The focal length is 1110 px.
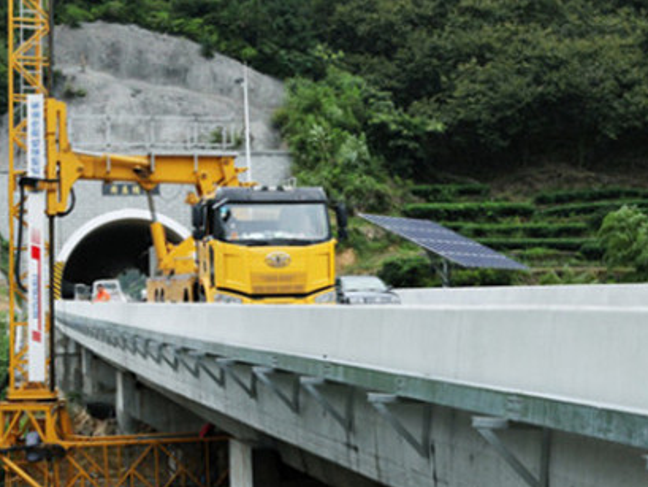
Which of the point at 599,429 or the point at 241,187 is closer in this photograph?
the point at 599,429

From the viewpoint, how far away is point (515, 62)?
61828mm

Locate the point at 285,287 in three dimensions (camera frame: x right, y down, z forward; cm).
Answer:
(-71, 83, 2087)

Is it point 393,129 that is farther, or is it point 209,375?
point 393,129

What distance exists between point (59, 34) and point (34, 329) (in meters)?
42.3

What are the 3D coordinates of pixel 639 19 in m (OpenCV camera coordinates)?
(18.43, -13.06, 65.26)

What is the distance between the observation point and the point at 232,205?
21476mm

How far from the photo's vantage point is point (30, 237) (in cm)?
2046

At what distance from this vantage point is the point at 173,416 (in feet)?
68.8

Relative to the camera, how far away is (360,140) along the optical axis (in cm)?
5558

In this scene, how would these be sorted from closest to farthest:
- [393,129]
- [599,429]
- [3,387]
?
[599,429] → [3,387] → [393,129]

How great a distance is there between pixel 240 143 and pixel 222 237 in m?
34.3

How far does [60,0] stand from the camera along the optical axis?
63301 mm

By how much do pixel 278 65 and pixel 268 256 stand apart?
4315 cm

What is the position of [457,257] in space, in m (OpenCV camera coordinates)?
(3.75, 0.40, 31.39)

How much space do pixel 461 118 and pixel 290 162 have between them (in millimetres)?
11485

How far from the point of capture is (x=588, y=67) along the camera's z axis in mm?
60126

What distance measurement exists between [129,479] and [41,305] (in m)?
3.57

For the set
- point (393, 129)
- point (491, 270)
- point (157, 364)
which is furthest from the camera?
point (393, 129)

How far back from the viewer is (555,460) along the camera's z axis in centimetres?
539

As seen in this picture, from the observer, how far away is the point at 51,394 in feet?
67.7

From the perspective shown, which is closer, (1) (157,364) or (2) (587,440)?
(2) (587,440)

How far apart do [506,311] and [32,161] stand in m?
16.4
